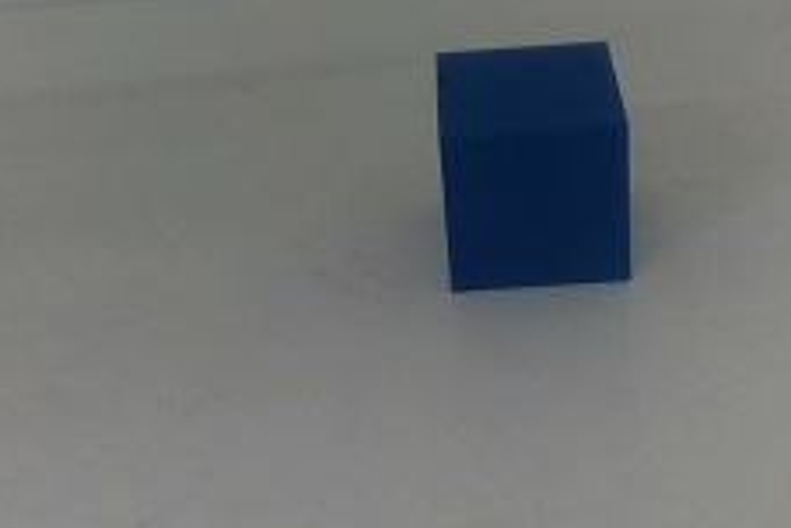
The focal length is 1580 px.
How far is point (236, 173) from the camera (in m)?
0.527
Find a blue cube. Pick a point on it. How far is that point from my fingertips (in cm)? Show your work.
Where the fingertips would meet: pixel (470, 512), depth ~ 11.9 cm
Blue cube: pixel (533, 127), depth ~ 42.9 cm
Ahead = object depth - fingertip depth = 42.9 - 11.9 = 31.0 cm
Right of the fingertips ~ 3.4 cm
Down from the fingertips ~ -2.2 cm
Total distance = sqrt(ahead**2 + right**2 + down**2) = sqrt(31.0**2 + 3.4**2 + (-2.2)**2) = 31.3 cm
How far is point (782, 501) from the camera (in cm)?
36.5
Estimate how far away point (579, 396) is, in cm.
40.6
